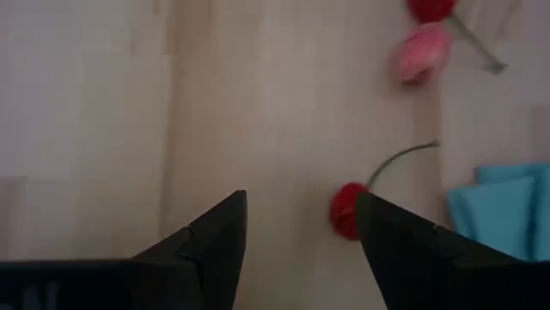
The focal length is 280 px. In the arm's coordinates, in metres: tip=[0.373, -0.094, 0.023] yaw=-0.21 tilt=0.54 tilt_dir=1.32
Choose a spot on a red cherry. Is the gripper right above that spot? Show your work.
Red cherry: at (345, 211)
Spot straight below the gripper: (297, 207)
Gap right in the image ≈ 0.021 m
Gap up in the image ≈ -0.002 m
Image right, in the arm's axes = (cos(yaw), sin(yaw)) = (cos(-0.21), sin(-0.21)) = (0.978, -0.208)
Image up, in the arm's axes = (-sin(yaw), cos(yaw)) = (0.208, 0.978)
Move = gap right × image right + gap up × image up = 0.021 × (0.978, -0.208) + (-0.002) × (0.208, 0.978) = (0.020, -0.006) m
Target = tip + move = (0.373, -0.094) + (0.020, -0.006) = (0.393, -0.100) m
Distance to move = √(0.020² + (-0.006)²) = 0.021 m
Lined up (within 0.02 m)? 0.021 ≥ 0.02, so no
